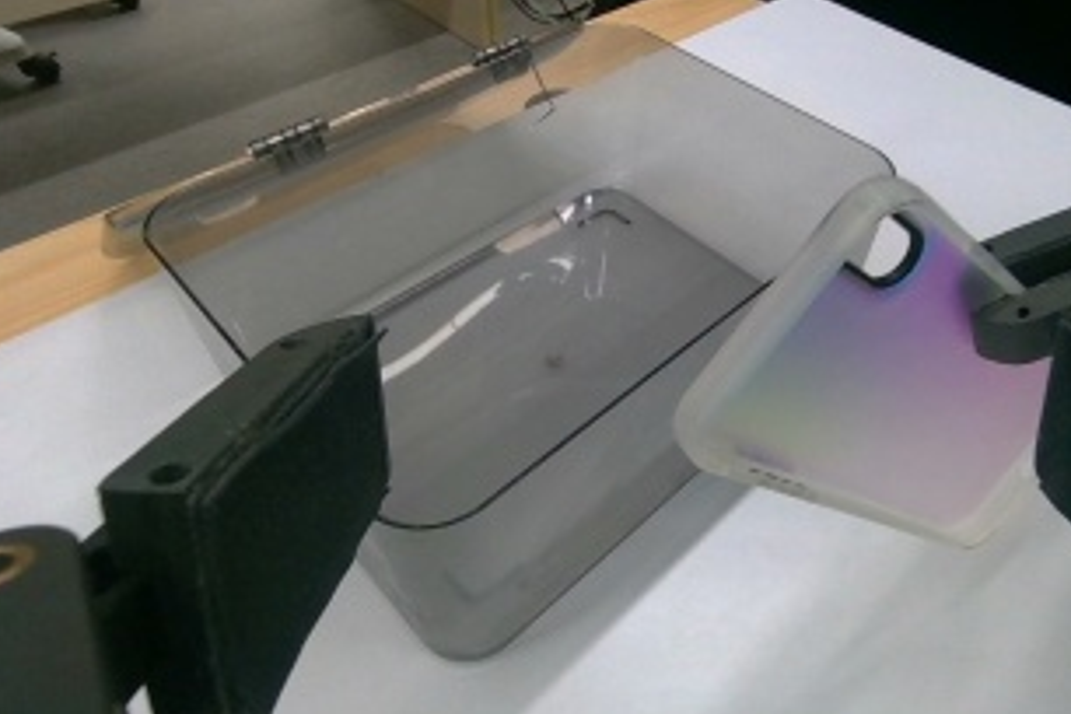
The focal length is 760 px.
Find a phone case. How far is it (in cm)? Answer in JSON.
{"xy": [848, 411], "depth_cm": 19.0}
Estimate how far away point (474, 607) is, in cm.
22.0
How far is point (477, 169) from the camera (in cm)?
36.6
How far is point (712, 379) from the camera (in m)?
0.171
